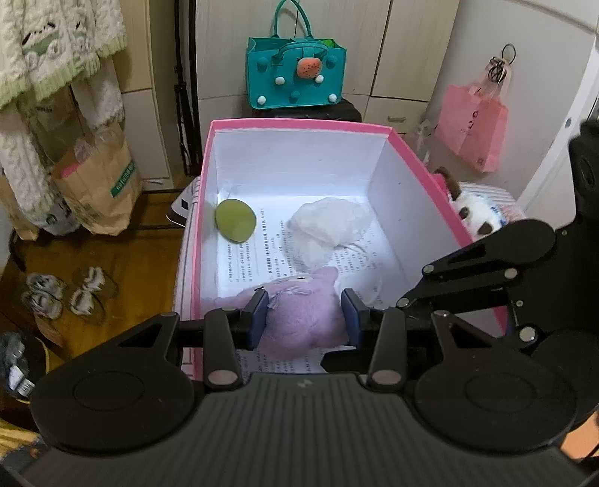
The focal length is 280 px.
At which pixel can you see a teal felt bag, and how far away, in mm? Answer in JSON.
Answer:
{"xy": [296, 71], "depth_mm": 721}

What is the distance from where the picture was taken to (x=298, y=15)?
0.726m

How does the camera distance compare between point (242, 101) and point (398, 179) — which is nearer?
point (398, 179)

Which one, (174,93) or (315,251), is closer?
(315,251)

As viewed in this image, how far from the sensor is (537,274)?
10.3 cm

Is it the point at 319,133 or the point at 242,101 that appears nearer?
the point at 319,133

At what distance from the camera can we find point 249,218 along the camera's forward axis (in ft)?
0.948

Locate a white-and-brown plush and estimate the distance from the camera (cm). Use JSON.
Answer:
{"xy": [476, 217], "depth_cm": 28.9}

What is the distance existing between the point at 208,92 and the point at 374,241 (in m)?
0.844

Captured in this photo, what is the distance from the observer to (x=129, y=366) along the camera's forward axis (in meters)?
0.056

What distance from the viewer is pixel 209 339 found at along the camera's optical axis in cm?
8.2

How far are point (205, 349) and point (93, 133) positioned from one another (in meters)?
1.052

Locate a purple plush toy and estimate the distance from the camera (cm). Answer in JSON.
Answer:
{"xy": [300, 318], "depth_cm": 14.1}

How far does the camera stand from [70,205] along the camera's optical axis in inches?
28.09

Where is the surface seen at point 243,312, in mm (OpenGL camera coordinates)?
(-26, -35, -116)

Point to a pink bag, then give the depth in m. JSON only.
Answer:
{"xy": [476, 127], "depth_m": 0.841}

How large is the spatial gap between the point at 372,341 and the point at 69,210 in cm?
112.8

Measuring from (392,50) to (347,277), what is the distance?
104.1cm

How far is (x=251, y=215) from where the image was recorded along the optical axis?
0.291 m

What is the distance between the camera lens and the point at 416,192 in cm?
26.5

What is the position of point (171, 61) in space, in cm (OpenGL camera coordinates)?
(-54.8, 71.4, -91.9)
